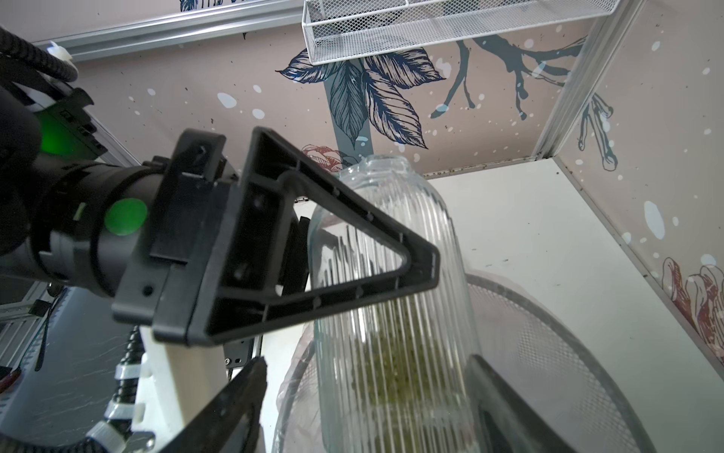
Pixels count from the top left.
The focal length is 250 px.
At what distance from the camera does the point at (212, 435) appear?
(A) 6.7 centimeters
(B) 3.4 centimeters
A
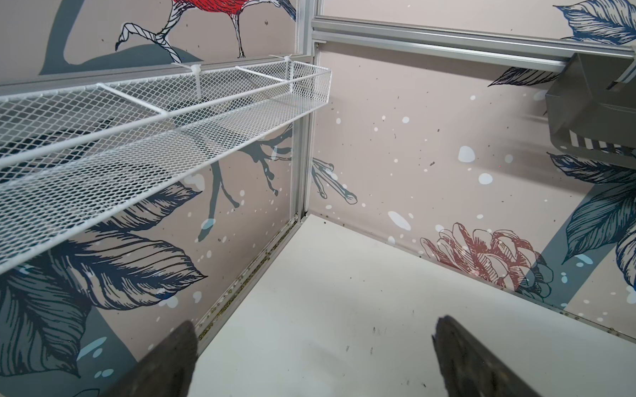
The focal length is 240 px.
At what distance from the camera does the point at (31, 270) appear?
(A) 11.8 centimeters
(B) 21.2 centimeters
B
